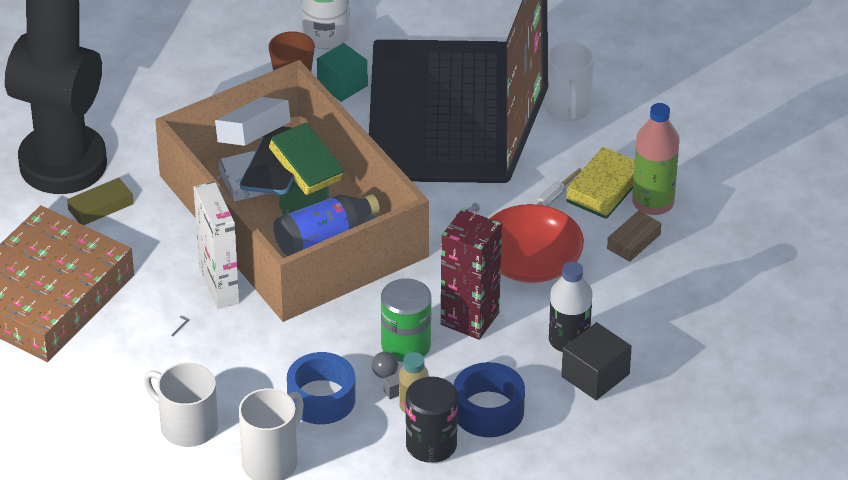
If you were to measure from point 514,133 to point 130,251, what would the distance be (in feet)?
2.10

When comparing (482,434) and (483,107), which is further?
(483,107)

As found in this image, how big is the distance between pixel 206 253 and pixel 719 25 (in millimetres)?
1027

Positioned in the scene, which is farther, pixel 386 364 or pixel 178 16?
pixel 178 16

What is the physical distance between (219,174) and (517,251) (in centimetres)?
49.6

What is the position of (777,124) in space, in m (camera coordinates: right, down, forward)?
(0.567, -0.185, 4.988)

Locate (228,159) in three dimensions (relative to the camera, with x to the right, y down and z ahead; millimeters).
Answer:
(-307, -126, 4880)

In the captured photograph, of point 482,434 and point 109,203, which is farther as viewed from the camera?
point 109,203

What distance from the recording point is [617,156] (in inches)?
192.38

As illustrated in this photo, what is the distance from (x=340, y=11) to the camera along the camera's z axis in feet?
16.61

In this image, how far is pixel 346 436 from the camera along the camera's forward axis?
4.51m

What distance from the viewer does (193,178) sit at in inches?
187.68

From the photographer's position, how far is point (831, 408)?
4.55 meters

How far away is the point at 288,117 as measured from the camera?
4847 millimetres

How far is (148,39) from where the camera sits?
16.835ft

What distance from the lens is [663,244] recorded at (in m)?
4.79

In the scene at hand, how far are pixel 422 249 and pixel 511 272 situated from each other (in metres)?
0.15
